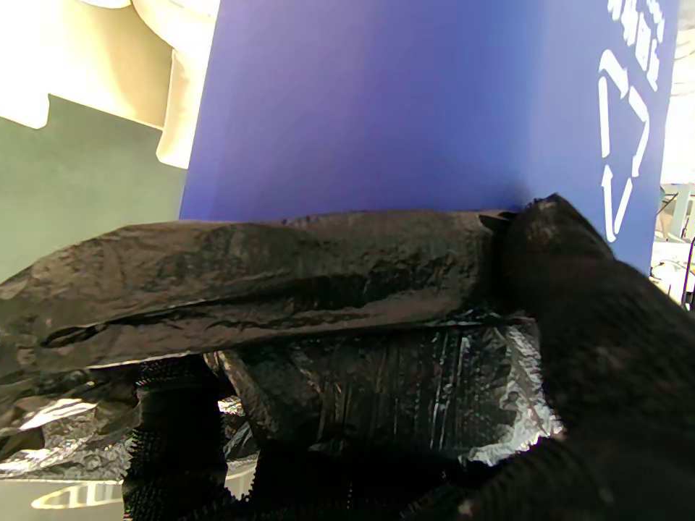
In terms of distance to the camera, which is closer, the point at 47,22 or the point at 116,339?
the point at 116,339

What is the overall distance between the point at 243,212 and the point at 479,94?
0.271 ft

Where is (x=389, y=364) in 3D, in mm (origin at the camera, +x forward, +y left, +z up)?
(89, -10, -23)

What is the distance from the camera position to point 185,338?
0.084 metres

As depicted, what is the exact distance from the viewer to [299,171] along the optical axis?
123mm

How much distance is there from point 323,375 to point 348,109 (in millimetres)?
73

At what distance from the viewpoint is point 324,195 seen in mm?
117

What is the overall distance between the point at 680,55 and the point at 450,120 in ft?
1.224

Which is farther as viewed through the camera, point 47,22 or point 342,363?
point 47,22

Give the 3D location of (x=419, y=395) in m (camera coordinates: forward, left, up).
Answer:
(0.089, -0.017, -0.031)

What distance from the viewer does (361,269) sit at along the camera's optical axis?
0.083 m

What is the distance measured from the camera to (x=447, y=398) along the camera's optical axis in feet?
0.294

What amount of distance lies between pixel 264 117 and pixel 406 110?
2.04 inches

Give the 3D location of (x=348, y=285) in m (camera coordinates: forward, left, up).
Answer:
(0.083, 0.000, -0.005)

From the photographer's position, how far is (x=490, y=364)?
0.091 metres

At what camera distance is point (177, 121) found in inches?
21.79

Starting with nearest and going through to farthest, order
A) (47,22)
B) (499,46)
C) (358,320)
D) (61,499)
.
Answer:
(358,320) → (499,46) → (47,22) → (61,499)

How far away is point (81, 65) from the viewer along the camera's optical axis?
0.475 m

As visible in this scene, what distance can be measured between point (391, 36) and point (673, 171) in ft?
2.621

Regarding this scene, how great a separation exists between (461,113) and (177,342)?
0.087 metres

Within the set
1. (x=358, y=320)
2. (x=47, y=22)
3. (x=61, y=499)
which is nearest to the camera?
(x=358, y=320)

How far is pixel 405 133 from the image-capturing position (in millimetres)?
106
